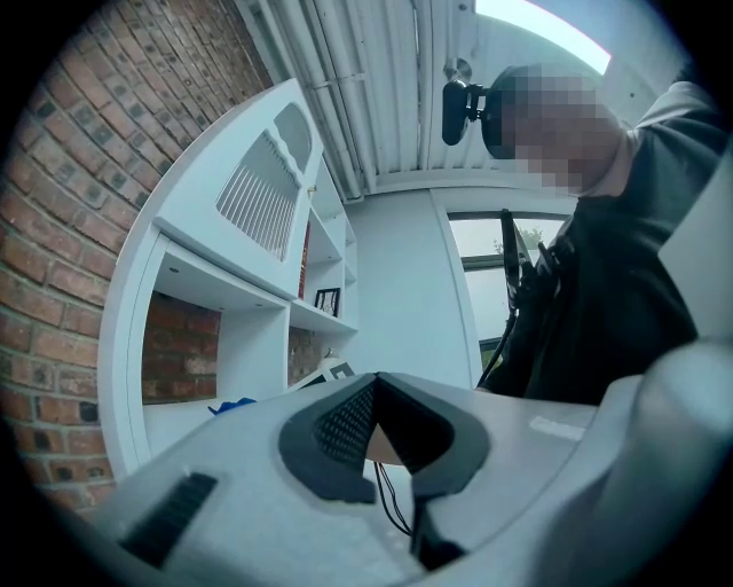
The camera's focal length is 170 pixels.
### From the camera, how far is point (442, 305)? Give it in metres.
1.30m.

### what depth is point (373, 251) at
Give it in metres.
1.53m.

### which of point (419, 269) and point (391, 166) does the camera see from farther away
Point (391, 166).

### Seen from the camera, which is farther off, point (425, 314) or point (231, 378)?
Point (425, 314).

